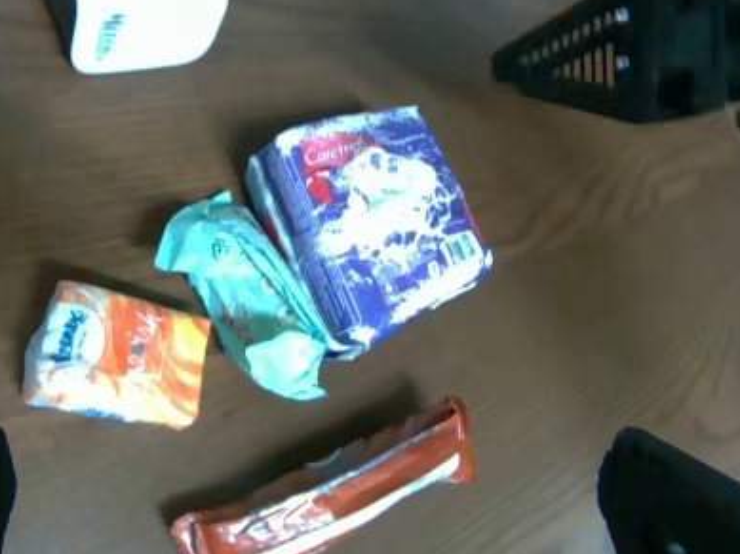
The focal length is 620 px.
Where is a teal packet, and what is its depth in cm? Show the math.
Pixel: (246, 292)
Endpoints: (179, 210), (321, 382)
Size in the image = √((321 − 179)² + (382 − 210)²) = 223 px
Real size ≈ 11.2 cm
Depth = focal length × real size / size in the image = 620 × 11.2 / 223 = 31.1 cm
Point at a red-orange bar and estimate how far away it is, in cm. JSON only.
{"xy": [328, 499], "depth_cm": 29.2}
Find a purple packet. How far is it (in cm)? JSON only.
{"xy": [370, 229], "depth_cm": 32.9}
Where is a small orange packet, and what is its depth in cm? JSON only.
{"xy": [118, 353], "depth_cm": 26.9}
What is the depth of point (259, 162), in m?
0.34
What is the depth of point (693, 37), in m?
0.28
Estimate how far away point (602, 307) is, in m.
0.51
